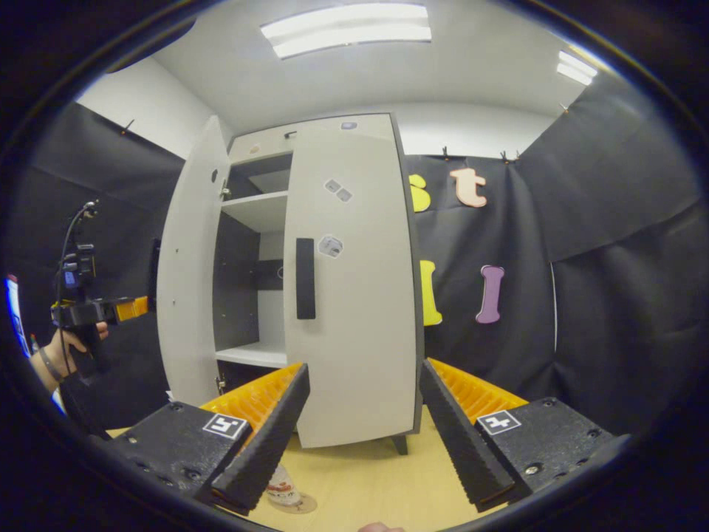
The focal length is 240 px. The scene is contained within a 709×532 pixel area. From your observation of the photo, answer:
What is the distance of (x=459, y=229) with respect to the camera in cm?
103.9

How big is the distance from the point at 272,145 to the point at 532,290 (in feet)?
4.17

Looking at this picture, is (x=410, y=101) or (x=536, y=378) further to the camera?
(x=410, y=101)

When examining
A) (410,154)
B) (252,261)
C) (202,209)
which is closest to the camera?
(202,209)

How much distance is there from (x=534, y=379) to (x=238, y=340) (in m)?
1.36

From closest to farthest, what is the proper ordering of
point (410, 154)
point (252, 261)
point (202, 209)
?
point (202, 209), point (252, 261), point (410, 154)

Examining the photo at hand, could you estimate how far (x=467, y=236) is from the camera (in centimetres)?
102.4

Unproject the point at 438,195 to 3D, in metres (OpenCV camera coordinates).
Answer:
(0.427, -0.412, 1.109)

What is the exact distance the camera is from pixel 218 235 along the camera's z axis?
568 millimetres

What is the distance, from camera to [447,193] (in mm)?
1094

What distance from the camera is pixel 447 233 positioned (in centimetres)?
104.8

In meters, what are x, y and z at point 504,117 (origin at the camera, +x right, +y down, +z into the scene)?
(1.146, -1.307, 1.196)

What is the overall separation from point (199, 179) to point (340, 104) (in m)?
1.65

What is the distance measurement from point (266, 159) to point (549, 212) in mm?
1242

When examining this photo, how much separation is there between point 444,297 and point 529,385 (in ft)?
2.46

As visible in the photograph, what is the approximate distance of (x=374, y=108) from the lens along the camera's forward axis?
1509 mm

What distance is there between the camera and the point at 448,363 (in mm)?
957

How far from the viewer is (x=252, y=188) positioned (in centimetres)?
74.9

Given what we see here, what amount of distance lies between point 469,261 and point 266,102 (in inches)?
76.87

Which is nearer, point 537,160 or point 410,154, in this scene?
point 537,160

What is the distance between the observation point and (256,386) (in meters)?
0.11

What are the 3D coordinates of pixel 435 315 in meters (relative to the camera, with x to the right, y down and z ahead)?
(0.359, 0.246, 0.984)

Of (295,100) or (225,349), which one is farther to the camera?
(295,100)
